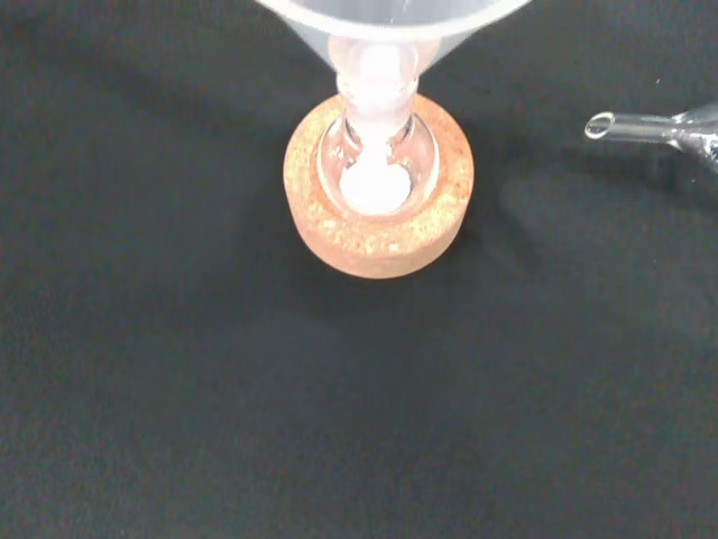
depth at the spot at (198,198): 31 cm
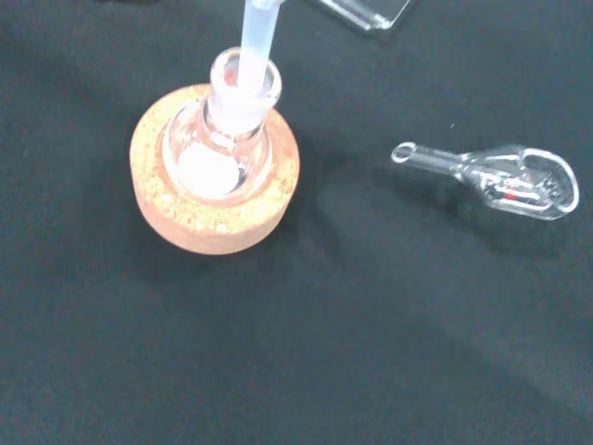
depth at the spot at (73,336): 25 cm
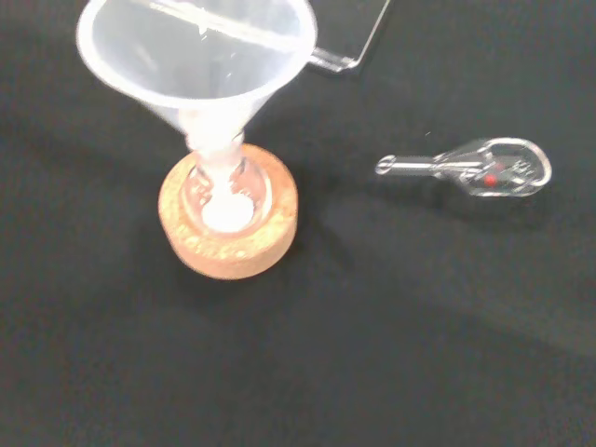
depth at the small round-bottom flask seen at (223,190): 31 cm
